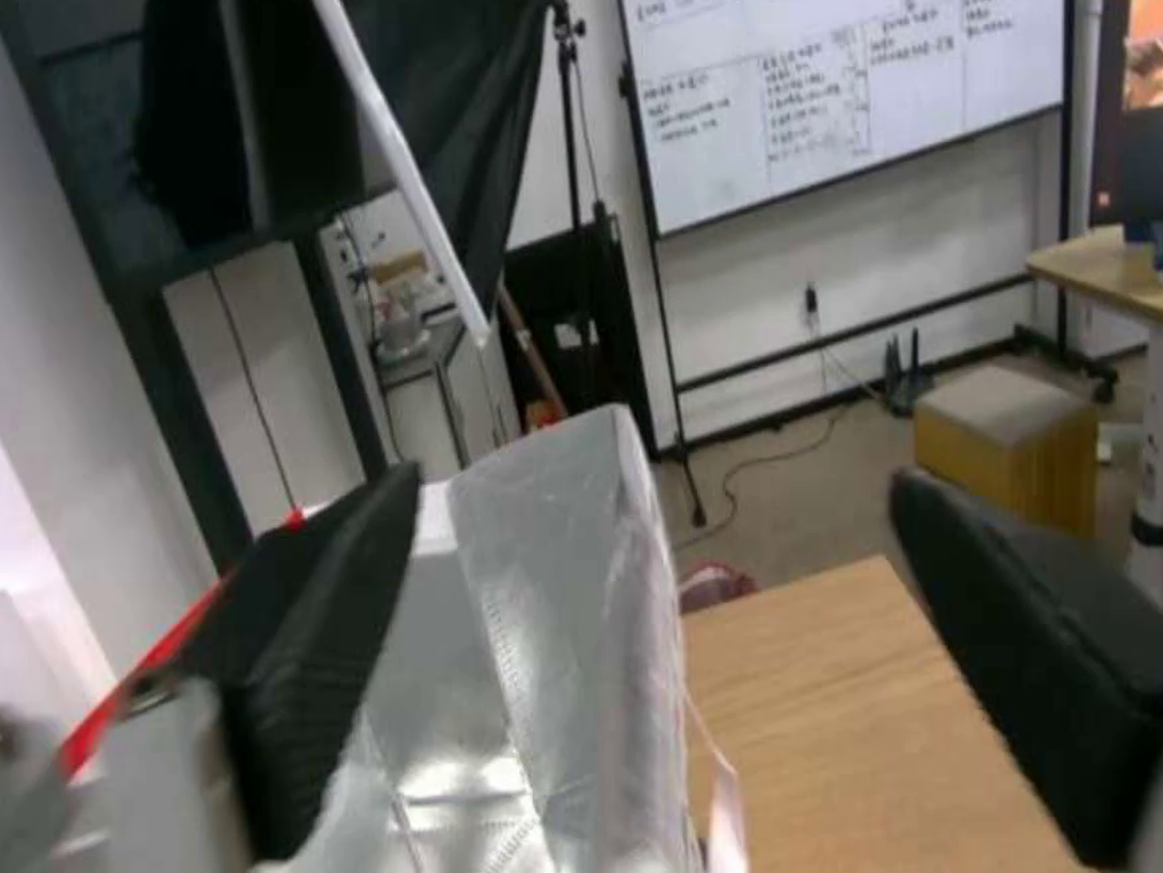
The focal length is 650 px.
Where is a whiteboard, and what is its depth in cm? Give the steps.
Pixel: (778, 86)
Endpoints: (639, 108), (1052, 108)
Span in the image = 1052 − 639 = 413 px
Physical span ≈ 148.4 cm
Distance from the camera = focal length × physical span ÷ span in the image = 650 × 148.4 ÷ 413 = 233.6 cm
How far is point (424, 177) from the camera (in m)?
1.083
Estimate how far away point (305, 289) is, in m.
1.333
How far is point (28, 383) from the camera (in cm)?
68.5
